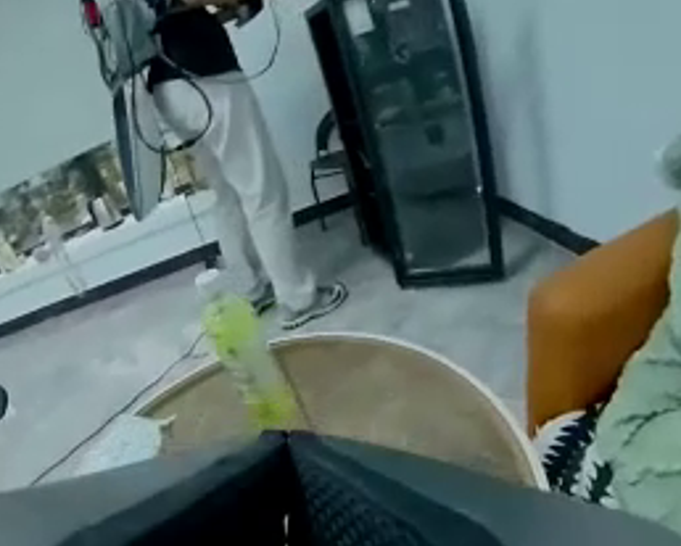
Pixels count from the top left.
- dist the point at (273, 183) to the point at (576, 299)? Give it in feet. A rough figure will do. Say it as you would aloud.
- Three feet
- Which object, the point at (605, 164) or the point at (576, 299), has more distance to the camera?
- The point at (605, 164)
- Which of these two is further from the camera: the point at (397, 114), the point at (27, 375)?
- The point at (27, 375)
